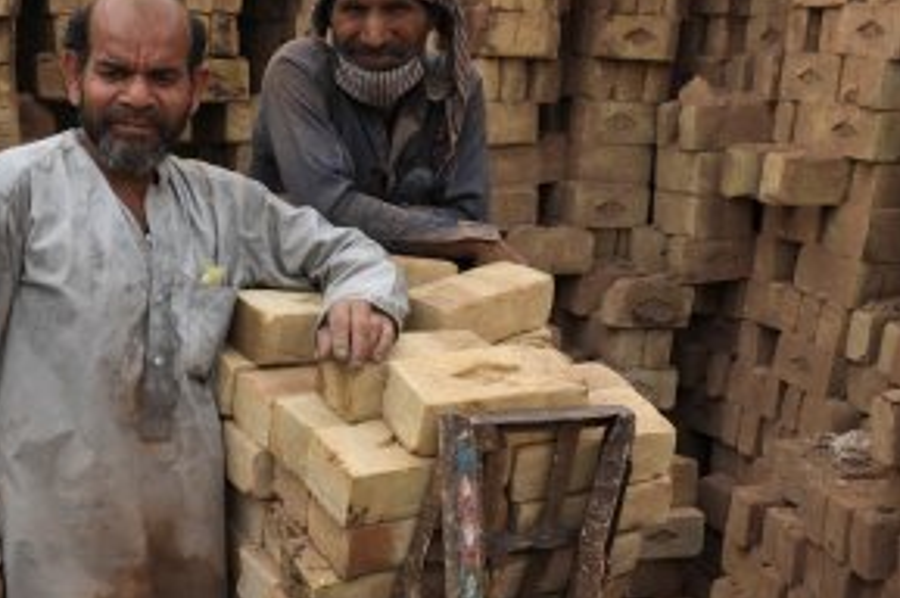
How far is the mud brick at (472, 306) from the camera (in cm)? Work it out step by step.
Edges: (410, 290), (552, 308)
True span ≈ 37.3 cm
Span in pixels = √((552 - 410)² + (308 - 290)²) = 143 px
Focal length ≈ 1230 px
Depth = focal length · true span / span in pixels = 1230 · 37.3 / 143 = 320.8 cm
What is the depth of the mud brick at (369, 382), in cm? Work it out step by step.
Edges: (320, 396), (484, 341)
True span ≈ 38.5 cm
Span in pixels = √((484 - 320)² + (396 - 341)²) = 173 px
Depth = focal length · true span / span in pixels = 1230 · 38.5 / 173 = 273.7 cm
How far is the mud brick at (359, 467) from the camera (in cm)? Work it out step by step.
Edges: (303, 476), (428, 476)
True span ≈ 26.2 cm
Span in pixels = 428 - 303 = 125 px
Depth = focal length · true span / span in pixels = 1230 · 26.2 / 125 = 257.8 cm
